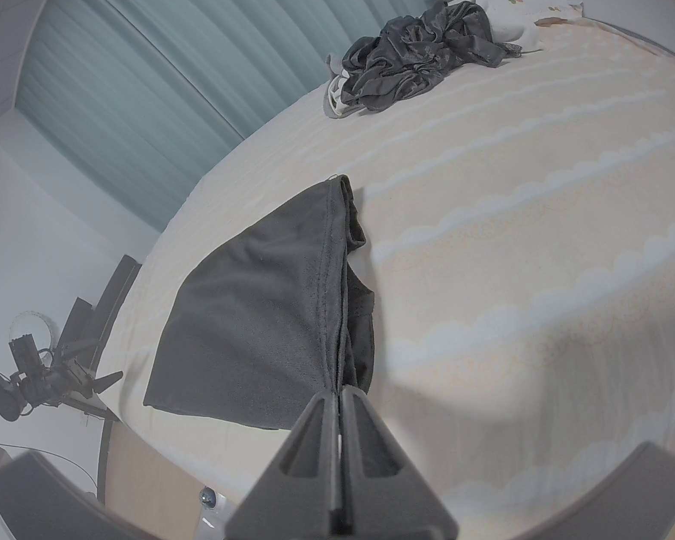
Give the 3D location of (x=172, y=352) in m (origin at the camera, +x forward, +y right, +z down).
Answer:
(0.207, -0.189, 0.093)

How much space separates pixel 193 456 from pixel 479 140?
0.39 meters

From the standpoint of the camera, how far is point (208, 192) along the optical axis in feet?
2.54

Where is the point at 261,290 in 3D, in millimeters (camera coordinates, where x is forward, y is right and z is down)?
(175, -62, 16)

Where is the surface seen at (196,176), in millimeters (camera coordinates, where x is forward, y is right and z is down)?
(1688, -1243, -837)

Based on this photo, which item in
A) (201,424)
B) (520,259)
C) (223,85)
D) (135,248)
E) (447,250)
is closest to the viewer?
(520,259)

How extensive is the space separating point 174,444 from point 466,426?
0.27m

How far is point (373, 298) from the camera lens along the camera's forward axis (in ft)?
0.45

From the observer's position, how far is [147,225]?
2031 millimetres

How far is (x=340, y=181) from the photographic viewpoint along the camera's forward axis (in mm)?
193

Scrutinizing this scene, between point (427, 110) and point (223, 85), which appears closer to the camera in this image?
point (427, 110)

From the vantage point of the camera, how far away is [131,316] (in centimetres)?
52.5

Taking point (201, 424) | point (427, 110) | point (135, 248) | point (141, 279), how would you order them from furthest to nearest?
point (135, 248) > point (141, 279) > point (427, 110) > point (201, 424)

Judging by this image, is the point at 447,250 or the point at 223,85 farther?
the point at 223,85

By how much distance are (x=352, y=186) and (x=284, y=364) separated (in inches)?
7.10

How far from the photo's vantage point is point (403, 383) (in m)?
0.10

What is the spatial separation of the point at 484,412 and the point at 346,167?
261mm

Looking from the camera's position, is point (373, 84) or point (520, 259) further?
point (373, 84)

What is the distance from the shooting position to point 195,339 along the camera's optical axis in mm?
193

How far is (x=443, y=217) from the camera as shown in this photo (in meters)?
0.14

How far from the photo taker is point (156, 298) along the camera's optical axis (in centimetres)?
43.6

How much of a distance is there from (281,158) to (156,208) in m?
2.37

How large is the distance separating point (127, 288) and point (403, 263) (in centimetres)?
272.6
